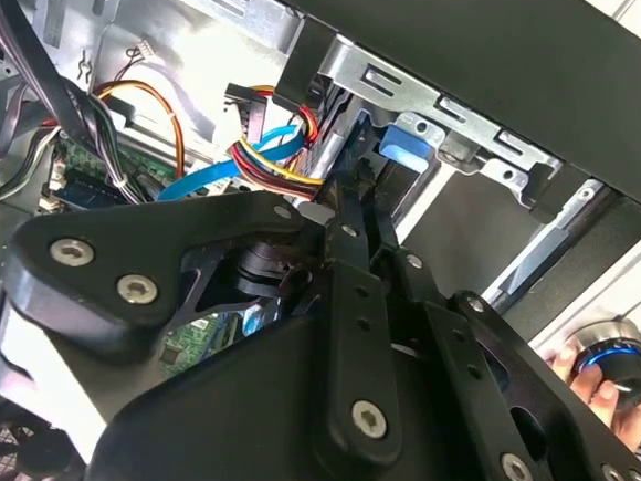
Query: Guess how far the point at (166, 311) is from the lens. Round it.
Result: 0.07 m
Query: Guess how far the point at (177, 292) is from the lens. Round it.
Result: 0.07 m
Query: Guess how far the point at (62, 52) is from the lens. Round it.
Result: 0.23 m
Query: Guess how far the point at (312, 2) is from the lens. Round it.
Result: 0.11 m
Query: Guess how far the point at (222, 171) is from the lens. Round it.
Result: 0.19 m
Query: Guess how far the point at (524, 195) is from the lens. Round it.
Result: 0.15 m
